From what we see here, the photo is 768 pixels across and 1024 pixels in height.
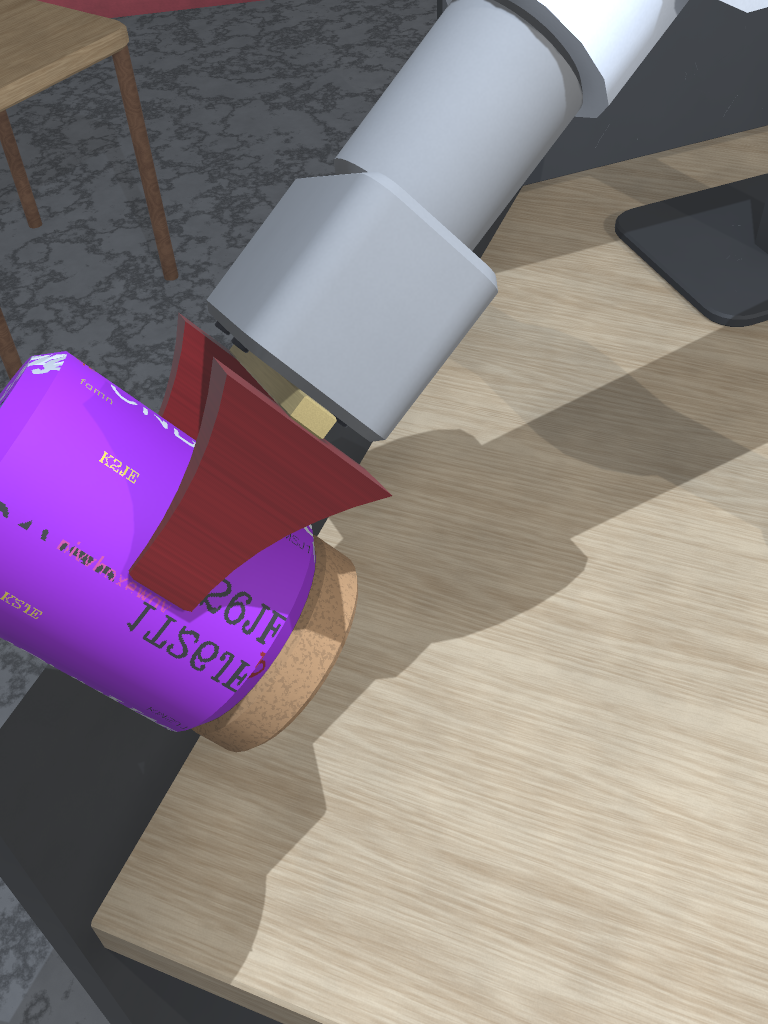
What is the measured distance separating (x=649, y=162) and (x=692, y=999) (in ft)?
2.38

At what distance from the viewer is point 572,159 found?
0.67 metres

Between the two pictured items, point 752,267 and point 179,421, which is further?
point 752,267

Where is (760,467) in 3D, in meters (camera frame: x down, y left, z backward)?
(-0.028, -0.238, -0.632)

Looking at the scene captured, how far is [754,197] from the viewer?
0.84m

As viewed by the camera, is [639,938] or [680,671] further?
[680,671]

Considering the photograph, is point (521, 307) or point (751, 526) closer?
point (751, 526)

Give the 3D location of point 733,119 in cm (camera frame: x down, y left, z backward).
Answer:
(-27.5, -24.5, -70.2)

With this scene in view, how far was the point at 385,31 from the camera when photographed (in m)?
2.71

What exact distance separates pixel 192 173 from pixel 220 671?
84.24 inches

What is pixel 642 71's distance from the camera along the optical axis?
64.7cm

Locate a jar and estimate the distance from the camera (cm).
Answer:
(87, 542), 22.9 cm

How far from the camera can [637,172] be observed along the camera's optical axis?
897 millimetres

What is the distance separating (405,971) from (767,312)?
0.53 meters

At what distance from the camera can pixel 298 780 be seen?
0.49 metres

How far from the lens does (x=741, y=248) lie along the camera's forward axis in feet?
2.58

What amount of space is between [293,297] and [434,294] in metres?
0.03

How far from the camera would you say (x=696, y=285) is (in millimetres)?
755
